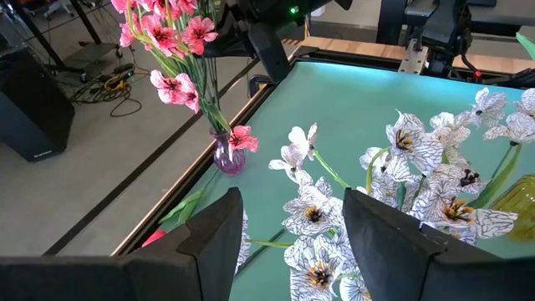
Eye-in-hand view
lateral gap to the yellow vase seen at (515, 201) (inches; use signs: + is right) = +12.8
the yellow vase seen at (515, 201) distance along gripper axis (inches) = 9.0
